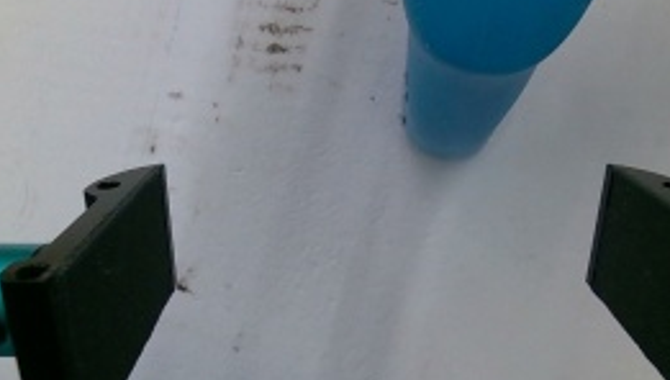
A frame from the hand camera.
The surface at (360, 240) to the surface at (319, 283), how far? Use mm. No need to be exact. 30 millimetres
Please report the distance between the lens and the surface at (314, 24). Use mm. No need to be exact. 301 millimetres
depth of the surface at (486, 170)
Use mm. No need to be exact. 281 millimetres
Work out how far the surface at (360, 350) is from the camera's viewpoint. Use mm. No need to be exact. 277 millimetres
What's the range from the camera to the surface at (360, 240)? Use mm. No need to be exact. 284 millimetres
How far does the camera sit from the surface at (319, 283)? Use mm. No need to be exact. 284 millimetres
